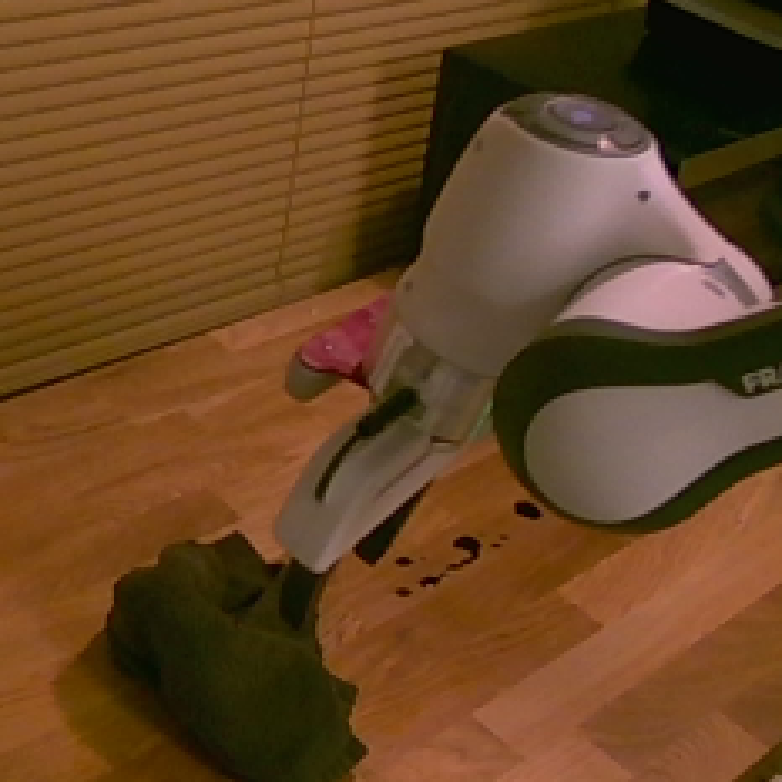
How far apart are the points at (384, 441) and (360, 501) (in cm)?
3.5
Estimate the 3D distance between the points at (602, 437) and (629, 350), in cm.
3.8
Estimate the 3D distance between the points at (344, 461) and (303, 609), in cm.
16.2
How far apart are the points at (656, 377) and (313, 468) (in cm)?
19.9
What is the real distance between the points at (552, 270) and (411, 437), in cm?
12.2
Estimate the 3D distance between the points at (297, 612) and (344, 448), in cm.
17.4
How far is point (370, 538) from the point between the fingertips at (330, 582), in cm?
4.2
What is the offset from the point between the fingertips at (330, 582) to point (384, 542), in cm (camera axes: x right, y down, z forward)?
3.5, -2.4, 1.3
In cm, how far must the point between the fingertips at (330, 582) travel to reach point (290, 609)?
5.1
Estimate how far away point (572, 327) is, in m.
0.593
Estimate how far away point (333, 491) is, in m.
0.684
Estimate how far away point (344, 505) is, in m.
0.682
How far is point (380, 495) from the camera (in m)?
0.716
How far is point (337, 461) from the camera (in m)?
0.665
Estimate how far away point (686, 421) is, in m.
0.544
